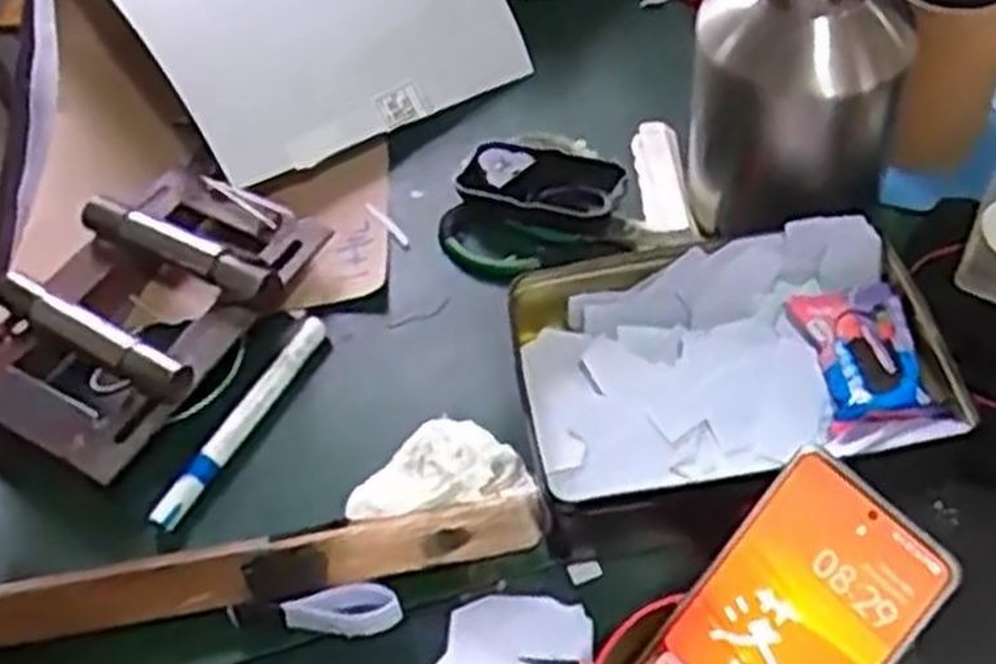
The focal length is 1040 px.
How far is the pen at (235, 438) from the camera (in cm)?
58.8
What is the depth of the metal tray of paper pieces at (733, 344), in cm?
55.7
